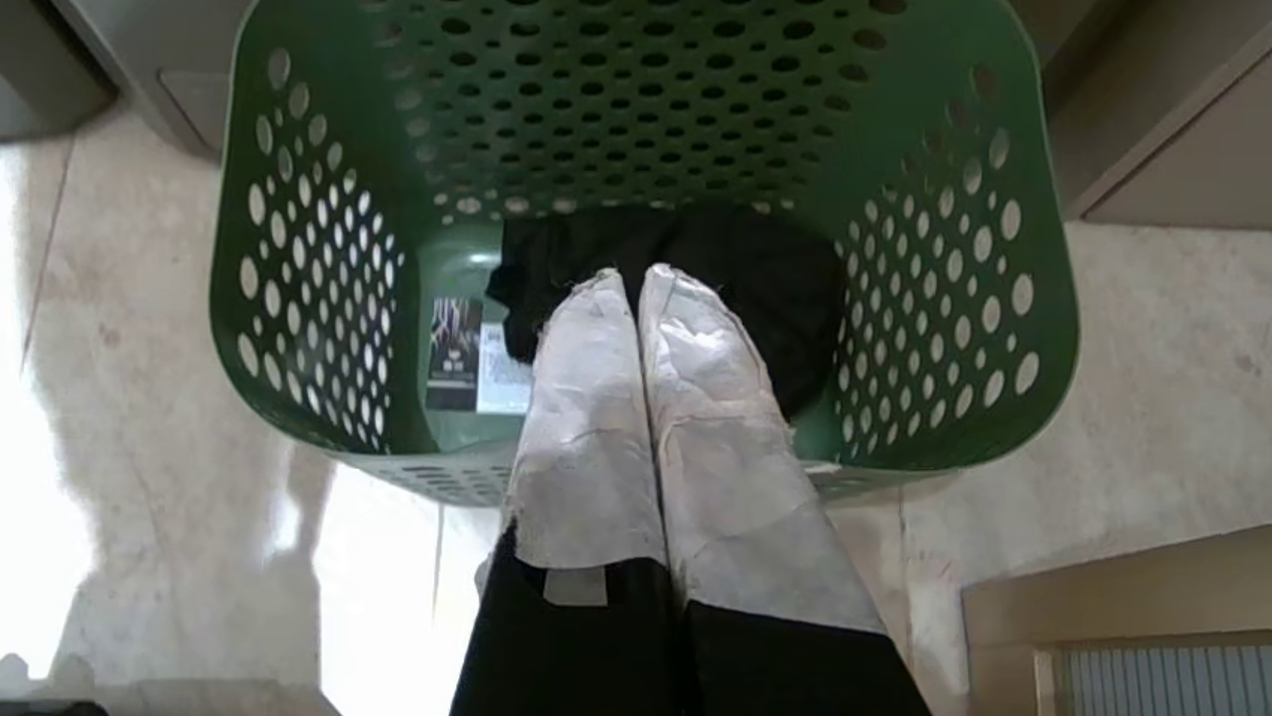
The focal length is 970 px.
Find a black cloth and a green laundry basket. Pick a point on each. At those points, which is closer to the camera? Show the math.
Black cloth: pixel (740, 249), depth ≈ 64.7 cm
Green laundry basket: pixel (473, 87), depth ≈ 58.0 cm
Depths: 58.0 < 64.7
Answer: green laundry basket
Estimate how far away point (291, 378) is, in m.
0.483
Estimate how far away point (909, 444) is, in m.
0.551
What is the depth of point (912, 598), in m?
0.686
